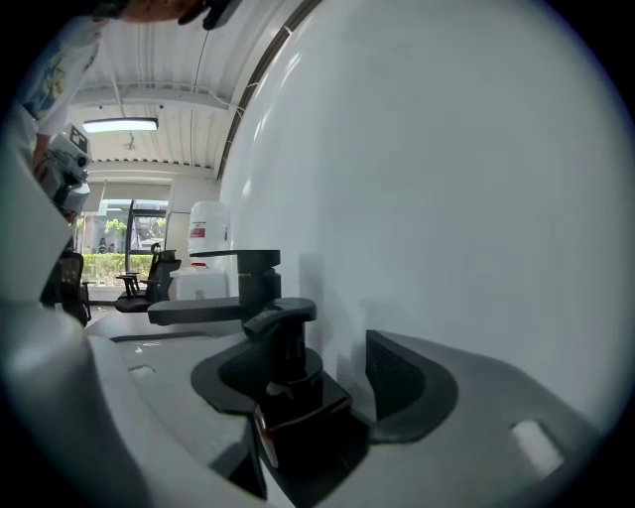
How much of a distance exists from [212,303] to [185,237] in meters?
3.198

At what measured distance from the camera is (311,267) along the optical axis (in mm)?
190

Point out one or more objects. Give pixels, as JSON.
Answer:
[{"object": "pump bottle", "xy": [293, 386]}]

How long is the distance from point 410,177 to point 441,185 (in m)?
0.024

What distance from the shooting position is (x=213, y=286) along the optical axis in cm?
80.1

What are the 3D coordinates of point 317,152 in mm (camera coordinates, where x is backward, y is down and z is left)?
(-186, -144, 1)

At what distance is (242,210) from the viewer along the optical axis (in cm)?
55.2

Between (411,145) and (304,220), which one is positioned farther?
(304,220)

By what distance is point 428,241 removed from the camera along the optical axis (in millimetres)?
89

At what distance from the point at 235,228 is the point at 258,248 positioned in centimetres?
41.2

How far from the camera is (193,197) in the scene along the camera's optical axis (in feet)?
8.363

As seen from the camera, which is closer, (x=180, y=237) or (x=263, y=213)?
(x=263, y=213)

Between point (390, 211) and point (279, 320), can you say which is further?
point (390, 211)

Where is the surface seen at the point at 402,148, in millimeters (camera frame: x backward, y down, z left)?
(-98, -88, -69)

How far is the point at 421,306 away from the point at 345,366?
10.8cm

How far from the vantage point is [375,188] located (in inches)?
4.73

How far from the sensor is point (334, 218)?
159 mm

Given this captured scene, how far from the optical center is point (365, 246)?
12.9 cm
